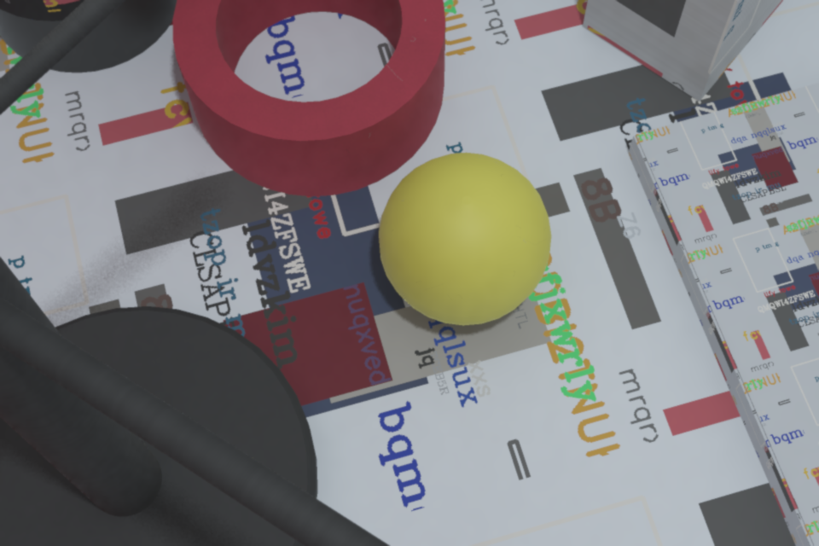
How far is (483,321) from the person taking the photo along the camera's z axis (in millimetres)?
479

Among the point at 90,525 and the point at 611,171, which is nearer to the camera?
the point at 90,525

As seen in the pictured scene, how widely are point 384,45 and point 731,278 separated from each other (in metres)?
0.185

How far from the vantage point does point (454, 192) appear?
1.505 ft

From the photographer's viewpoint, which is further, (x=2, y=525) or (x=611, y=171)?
(x=611, y=171)

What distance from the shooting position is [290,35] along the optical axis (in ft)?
1.854

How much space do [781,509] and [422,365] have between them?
148mm

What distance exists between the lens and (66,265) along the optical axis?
0.522 meters

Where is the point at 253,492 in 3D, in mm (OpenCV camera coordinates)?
(-33, 46, 263)

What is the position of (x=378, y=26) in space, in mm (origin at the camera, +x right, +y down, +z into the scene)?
(-14, -110, 562)

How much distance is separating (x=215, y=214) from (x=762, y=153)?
0.229 m

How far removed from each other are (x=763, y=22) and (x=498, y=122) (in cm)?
12.8

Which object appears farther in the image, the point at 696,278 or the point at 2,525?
the point at 696,278

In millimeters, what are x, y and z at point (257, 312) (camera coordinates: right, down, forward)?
(-62, 16, 513)

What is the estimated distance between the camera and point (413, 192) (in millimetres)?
467

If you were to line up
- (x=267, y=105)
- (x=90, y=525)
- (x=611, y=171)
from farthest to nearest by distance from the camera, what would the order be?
1. (x=611, y=171)
2. (x=267, y=105)
3. (x=90, y=525)

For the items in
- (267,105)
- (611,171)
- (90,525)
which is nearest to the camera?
(90,525)

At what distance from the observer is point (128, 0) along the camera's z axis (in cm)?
52.9

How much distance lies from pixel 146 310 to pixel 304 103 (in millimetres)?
103

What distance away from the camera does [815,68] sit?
554 mm

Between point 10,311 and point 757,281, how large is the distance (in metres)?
0.309

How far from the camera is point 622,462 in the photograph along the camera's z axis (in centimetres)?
48.6

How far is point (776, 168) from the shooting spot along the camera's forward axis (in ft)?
1.696
